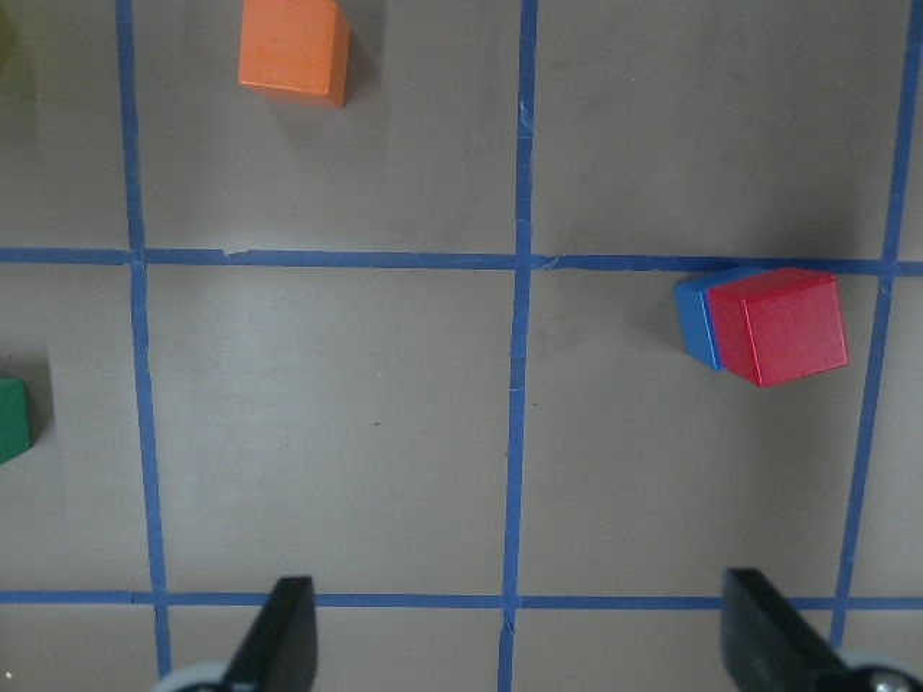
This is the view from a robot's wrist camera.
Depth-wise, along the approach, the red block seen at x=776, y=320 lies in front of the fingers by 0.191 metres.
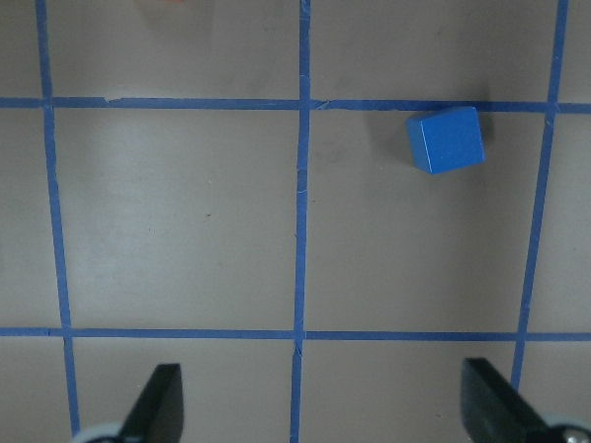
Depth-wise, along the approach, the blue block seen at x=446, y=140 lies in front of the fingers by 0.249 metres.
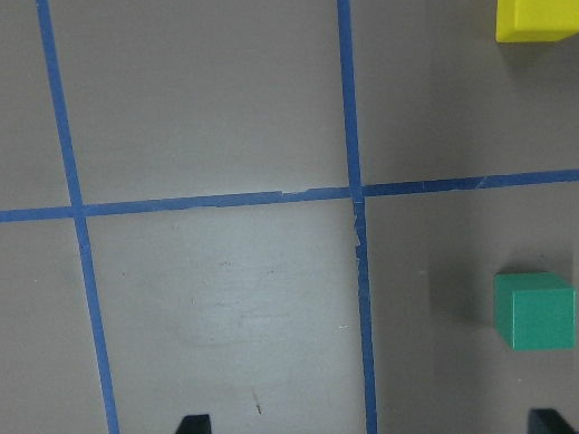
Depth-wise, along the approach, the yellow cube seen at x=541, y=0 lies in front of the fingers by 0.220 metres.
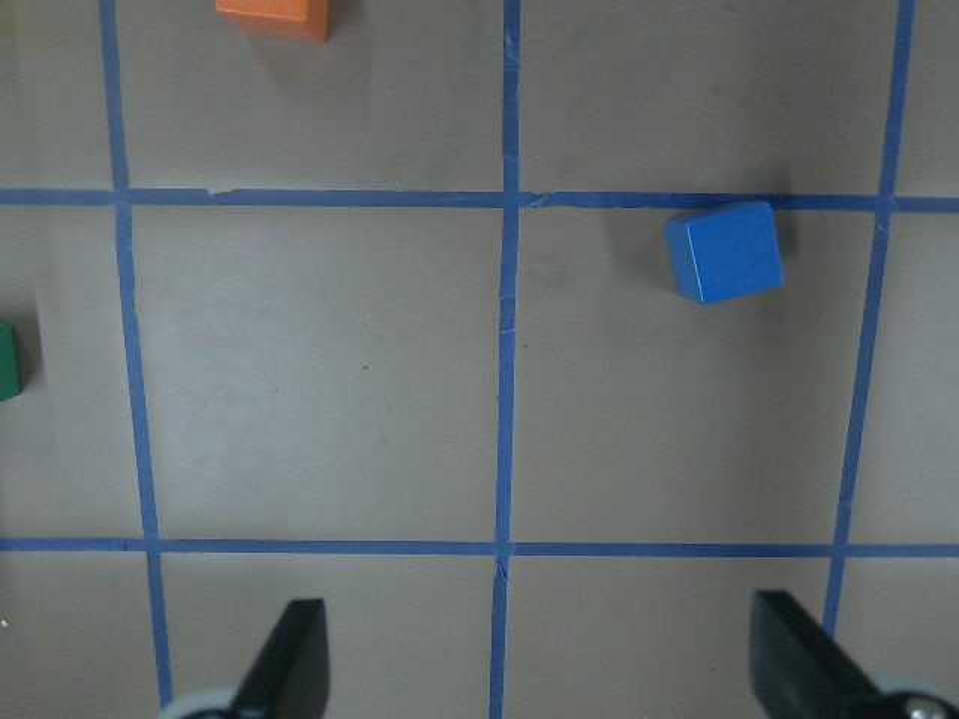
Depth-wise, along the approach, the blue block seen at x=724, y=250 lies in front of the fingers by 0.250 metres.
